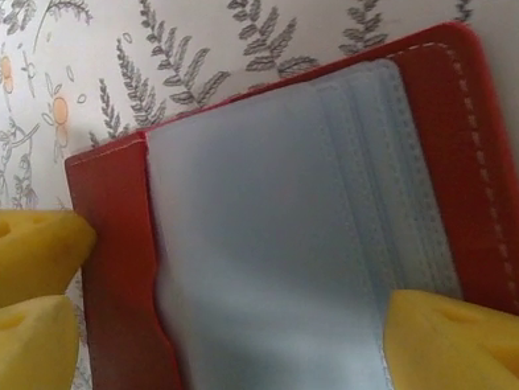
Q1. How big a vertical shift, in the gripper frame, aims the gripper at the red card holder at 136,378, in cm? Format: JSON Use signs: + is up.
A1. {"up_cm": -7.7}

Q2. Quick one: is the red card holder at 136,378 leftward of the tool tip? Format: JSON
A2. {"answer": true}

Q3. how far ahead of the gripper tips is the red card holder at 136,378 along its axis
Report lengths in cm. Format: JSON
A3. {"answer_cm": 4.8}

